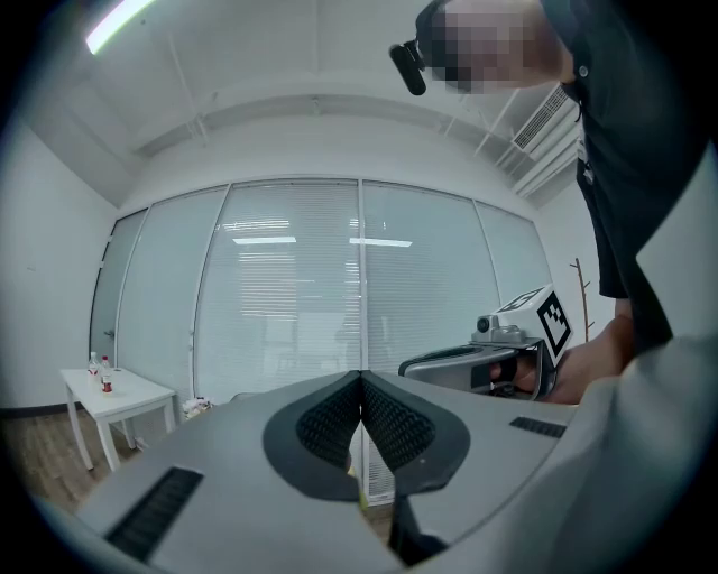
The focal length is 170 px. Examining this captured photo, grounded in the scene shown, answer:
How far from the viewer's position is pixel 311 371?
87.5 centimetres

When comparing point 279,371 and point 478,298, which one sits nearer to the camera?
point 279,371

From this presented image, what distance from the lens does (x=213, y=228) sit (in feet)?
3.229

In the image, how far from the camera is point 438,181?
4.389ft

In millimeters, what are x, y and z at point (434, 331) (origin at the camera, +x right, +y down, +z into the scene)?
(477, 267, 1000)

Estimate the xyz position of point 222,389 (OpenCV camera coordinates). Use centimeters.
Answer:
(-83.3, 61.7, 77.9)

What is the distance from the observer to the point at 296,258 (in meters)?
1.020

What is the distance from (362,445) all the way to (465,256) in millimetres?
1446

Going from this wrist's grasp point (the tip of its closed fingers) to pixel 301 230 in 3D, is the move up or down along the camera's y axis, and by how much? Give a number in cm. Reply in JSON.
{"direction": "up", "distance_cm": 44.8}

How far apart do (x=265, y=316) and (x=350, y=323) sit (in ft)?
1.658

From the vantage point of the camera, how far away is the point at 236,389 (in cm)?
79.4

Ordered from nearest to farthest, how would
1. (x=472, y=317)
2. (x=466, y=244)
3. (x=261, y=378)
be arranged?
(x=261, y=378) < (x=472, y=317) < (x=466, y=244)

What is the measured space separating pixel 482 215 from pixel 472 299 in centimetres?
87.8

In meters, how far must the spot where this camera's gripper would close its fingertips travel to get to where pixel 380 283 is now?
0.939

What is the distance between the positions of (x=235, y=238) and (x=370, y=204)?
1005 mm

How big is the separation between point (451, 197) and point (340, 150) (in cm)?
109.3

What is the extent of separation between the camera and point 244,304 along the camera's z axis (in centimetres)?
91.6

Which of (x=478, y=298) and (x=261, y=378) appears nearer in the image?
(x=261, y=378)

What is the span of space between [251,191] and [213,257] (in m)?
0.604

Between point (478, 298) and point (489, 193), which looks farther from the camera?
point (489, 193)

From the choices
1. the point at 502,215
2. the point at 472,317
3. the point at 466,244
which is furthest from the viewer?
the point at 502,215

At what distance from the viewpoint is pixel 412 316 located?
1007 millimetres

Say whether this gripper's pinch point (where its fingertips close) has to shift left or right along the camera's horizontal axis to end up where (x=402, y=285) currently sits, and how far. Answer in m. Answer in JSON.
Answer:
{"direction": "right", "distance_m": 0.265}

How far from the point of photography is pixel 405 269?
3.537ft

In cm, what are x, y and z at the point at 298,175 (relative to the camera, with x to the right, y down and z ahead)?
(-47.4, -90.0, 115.2)

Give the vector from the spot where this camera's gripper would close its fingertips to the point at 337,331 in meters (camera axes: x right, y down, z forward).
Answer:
(-0.132, 0.188, 0.833)

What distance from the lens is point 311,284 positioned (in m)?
0.991
